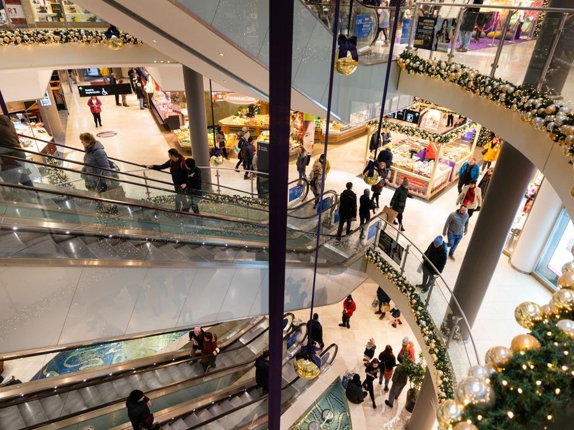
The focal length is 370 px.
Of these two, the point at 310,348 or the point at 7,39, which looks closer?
the point at 310,348

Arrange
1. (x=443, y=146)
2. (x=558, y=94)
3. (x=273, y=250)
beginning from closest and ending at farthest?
1. (x=273, y=250)
2. (x=558, y=94)
3. (x=443, y=146)

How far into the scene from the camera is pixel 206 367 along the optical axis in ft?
21.7

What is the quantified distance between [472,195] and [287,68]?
24.4 feet

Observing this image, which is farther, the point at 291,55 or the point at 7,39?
the point at 7,39

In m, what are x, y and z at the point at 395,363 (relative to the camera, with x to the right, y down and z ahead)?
(2.13, 2.92, 7.20)

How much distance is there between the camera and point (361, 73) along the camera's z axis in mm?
6428

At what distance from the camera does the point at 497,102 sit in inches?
176

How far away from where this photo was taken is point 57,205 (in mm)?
4269

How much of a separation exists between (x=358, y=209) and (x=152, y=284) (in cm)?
584

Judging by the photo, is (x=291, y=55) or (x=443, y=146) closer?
(x=291, y=55)

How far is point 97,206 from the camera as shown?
14.9ft

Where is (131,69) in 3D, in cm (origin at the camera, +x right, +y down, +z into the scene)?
(-778, -734, 1887)

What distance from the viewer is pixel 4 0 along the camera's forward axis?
30.0ft

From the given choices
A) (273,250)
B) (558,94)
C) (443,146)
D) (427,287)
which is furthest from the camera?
(443,146)

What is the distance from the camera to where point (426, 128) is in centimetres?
1120

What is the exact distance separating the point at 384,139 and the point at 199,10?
28.2ft

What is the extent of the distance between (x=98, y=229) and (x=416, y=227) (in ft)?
25.2

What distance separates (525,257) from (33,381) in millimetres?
9172

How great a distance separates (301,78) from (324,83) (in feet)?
1.67

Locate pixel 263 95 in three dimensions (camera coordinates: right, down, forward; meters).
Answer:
(-0.52, -2.67, 8.26)

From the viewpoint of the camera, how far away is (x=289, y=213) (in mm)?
7553

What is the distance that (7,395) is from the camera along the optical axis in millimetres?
4769
